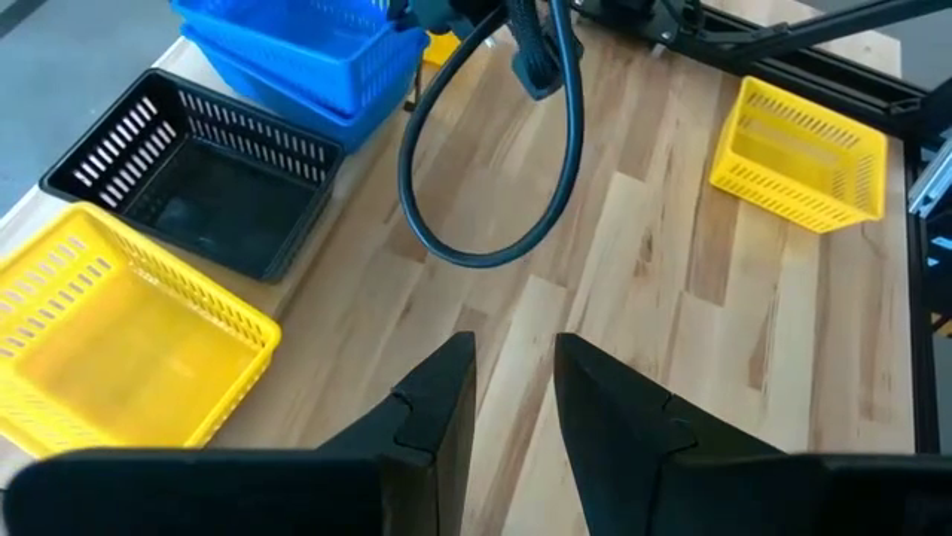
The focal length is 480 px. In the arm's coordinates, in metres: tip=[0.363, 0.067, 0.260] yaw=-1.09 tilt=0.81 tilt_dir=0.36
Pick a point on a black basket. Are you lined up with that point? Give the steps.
Black basket: at (213, 176)
Spot straight below the gripper: (446, 461)
Error right in the picture ~ -0.203 m
Error up in the picture ~ 0.215 m
Picture right, in the arm's axes = (cos(yaw), sin(yaw)) = (cos(-1.09), sin(-1.09)) = (0.462, -0.887)
Picture up, in the arm's axes = (-sin(yaw), cos(yaw)) = (0.887, 0.462)
Move = error right * picture right + error up * picture up = -0.203 * (0.462, -0.887) + 0.215 * (0.887, 0.462) = (0.097, 0.279) m
Target = tip + move = (0.363, 0.067) + (0.097, 0.279) = (0.460, 0.346) m
Distance to move = sqrt(0.097**2 + 0.279**2) = 0.295 m
Lined up (within 0.02 m)? 0.295 >= 0.02, so no
